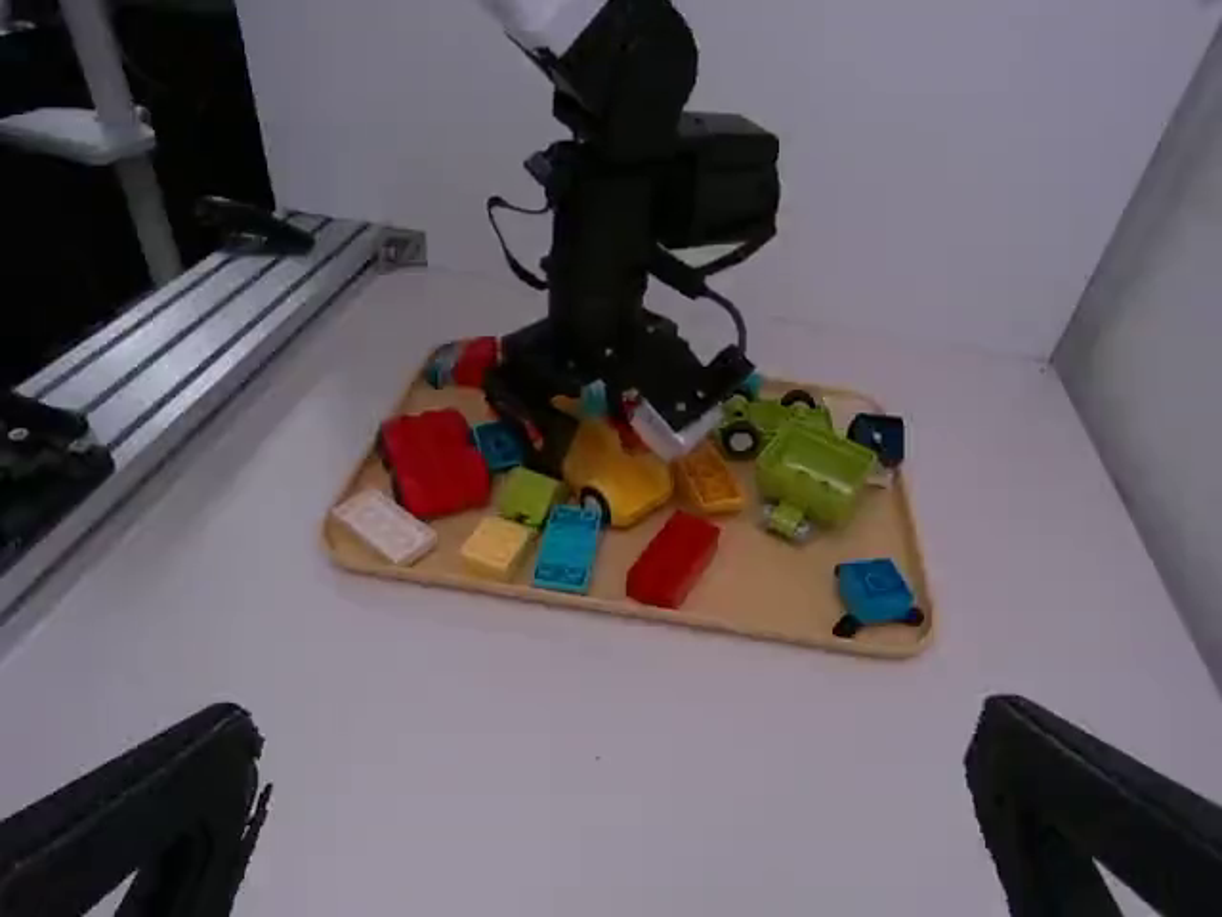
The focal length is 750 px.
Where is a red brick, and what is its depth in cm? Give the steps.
Position in the image: (673, 558)
Endpoints: (650, 545), (698, 580)
Span in the image = sqrt((698 - 650)^2 + (580 - 545)^2) = 59 px
Real span: about 3.5 cm
Depth = focal length * real span / span in the image = 750 * 3.5 / 59 = 44.5 cm
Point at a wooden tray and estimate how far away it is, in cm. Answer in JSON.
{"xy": [764, 598], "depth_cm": 45.7}
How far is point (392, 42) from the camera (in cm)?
64.2
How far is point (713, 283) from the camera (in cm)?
73.0
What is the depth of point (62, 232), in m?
1.22
